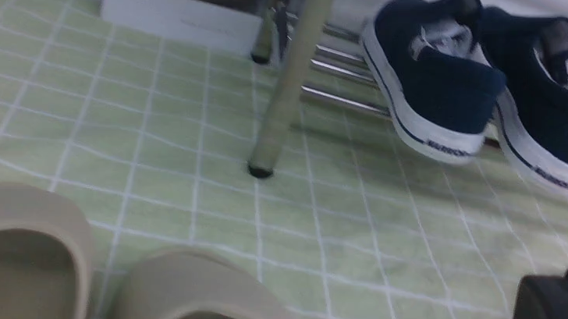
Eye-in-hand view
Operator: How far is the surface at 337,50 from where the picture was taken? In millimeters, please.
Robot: 670
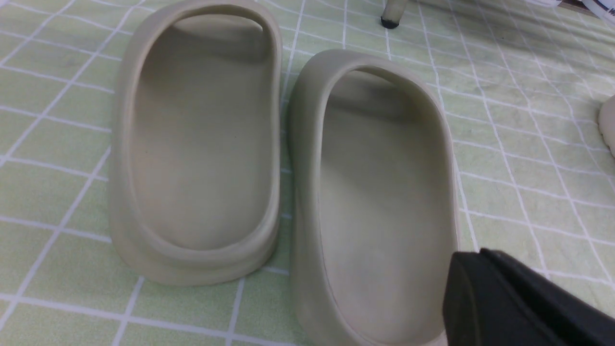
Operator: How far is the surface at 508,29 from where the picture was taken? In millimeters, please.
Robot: 568
